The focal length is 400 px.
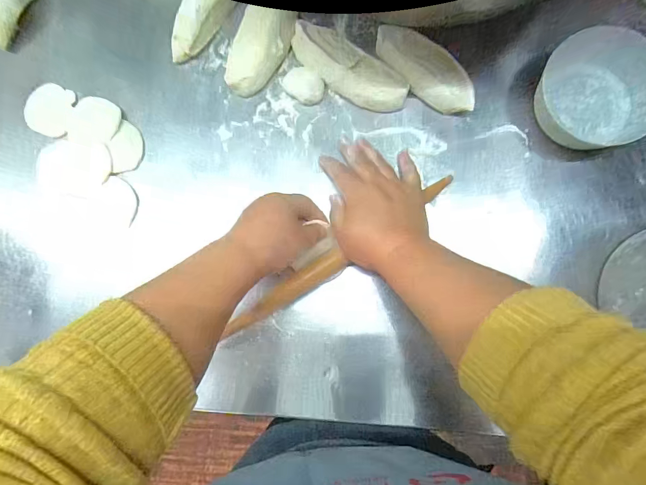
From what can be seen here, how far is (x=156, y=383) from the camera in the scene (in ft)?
0.763

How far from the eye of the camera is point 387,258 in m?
0.359

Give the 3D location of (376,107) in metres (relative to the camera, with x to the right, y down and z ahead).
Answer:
(0.057, -0.145, 0.429)

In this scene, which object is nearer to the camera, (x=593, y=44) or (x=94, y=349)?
(x=94, y=349)

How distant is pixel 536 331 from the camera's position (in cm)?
23.8

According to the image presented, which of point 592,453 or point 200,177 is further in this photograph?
point 200,177

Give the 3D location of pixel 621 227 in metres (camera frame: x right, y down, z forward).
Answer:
(0.307, -0.015, 0.413)

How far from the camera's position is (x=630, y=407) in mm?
185

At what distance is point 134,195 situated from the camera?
0.450 metres

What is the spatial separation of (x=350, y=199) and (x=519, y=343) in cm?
20.4

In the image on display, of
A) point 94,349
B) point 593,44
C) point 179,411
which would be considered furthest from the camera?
point 593,44

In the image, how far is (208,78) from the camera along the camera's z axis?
45.6cm

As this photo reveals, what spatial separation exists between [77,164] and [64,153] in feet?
0.076

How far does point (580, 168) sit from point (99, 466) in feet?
1.577

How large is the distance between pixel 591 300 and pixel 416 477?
0.311 meters

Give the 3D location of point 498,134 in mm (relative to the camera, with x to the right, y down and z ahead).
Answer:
(188, -116, 431)

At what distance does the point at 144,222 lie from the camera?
1.484ft

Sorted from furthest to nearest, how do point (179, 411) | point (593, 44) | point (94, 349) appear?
point (593, 44)
point (179, 411)
point (94, 349)

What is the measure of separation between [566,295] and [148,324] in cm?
25.8

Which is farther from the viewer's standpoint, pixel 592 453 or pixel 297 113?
pixel 297 113

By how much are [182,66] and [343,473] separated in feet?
1.440

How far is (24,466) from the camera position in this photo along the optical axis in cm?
17.6

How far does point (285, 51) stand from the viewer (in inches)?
17.49
